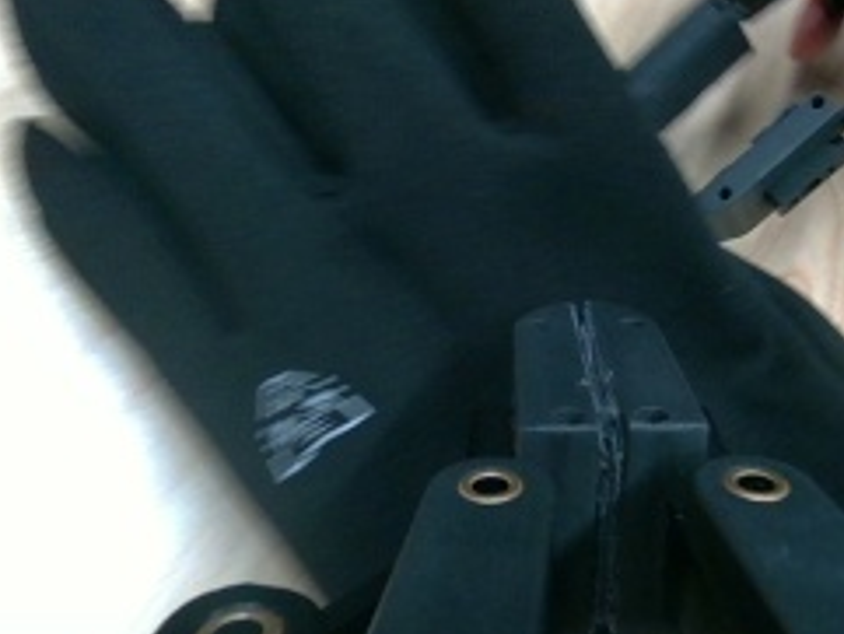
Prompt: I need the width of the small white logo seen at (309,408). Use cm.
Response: About 1.8 cm.

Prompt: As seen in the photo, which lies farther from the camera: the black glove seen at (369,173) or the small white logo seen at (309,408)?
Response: The black glove.

